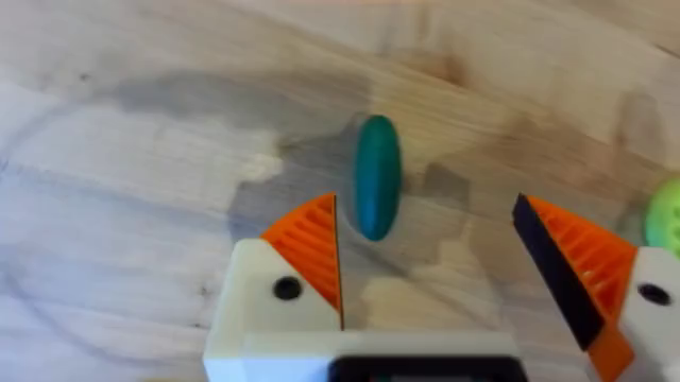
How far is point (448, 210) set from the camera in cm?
31.2

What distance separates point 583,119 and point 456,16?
144 millimetres

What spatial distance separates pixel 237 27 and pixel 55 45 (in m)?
0.11

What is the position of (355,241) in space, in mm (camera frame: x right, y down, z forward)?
(14, 36, 299)

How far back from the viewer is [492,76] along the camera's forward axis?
303 mm

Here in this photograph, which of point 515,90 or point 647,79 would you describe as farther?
point 647,79

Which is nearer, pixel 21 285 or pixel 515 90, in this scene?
pixel 21 285

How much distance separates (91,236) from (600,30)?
41.9 centimetres

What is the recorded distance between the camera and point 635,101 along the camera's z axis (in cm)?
33.8

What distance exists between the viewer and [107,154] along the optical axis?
0.25 meters

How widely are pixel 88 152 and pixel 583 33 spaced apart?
1.253 ft

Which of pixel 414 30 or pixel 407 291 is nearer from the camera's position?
pixel 414 30

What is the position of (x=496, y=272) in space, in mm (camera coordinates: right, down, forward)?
(137, 67, 333)

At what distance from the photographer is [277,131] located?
10.69 inches

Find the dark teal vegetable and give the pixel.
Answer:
(376, 174)

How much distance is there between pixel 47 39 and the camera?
0.23m

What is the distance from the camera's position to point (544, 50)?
1.017ft

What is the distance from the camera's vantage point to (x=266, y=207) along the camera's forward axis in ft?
0.91
